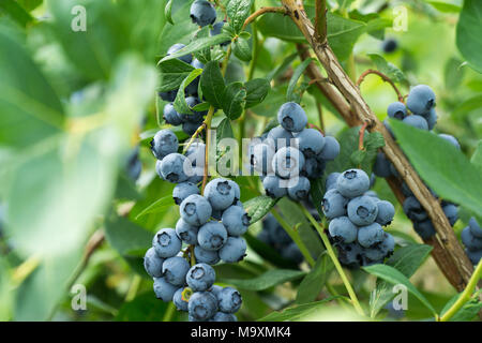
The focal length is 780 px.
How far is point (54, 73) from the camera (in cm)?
27.6
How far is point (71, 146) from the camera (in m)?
0.261
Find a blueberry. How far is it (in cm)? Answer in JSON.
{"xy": [352, 182], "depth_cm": 37.7}
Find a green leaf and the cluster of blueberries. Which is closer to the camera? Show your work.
Green leaf: pixel (298, 311), depth ~ 37.8 cm
Cluster of blueberries: pixel (388, 169), depth ~ 42.4 cm
Depths: 37.8 < 42.4
Closer: green leaf
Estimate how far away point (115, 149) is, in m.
0.249
